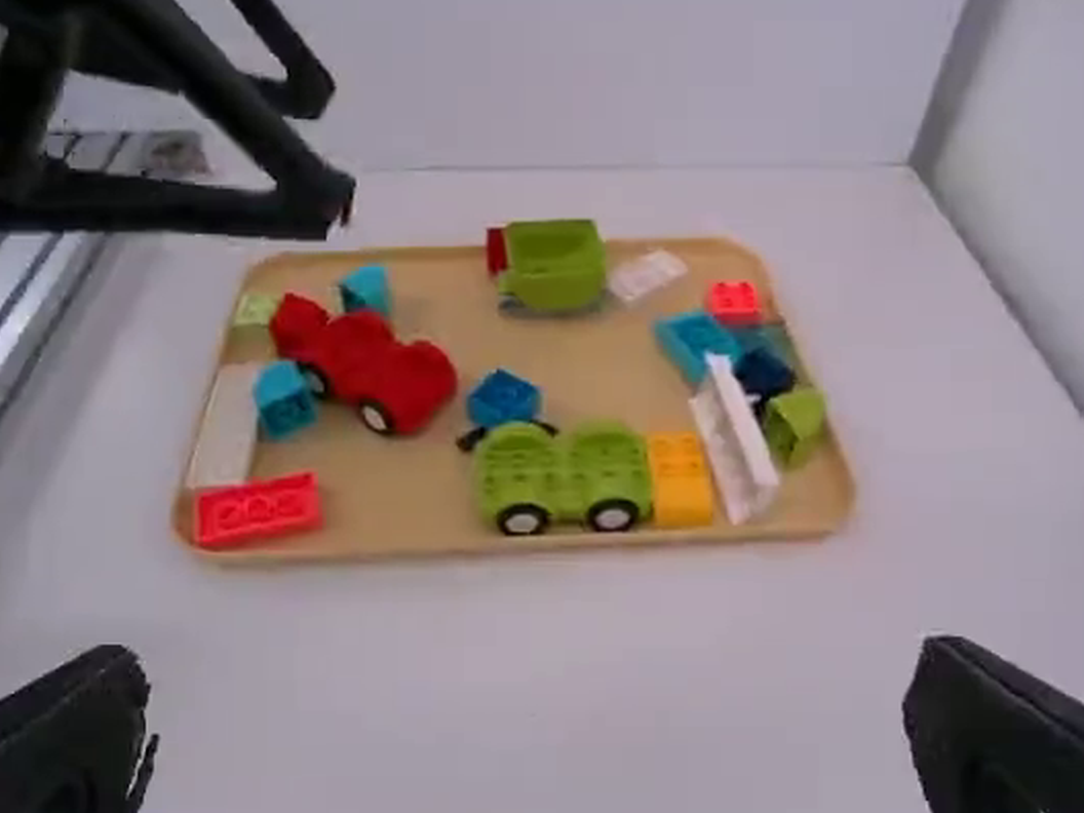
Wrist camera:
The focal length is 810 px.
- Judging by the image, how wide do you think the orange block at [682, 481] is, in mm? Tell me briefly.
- About 34 mm across.
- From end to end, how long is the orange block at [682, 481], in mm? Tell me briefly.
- It's 57 mm long.
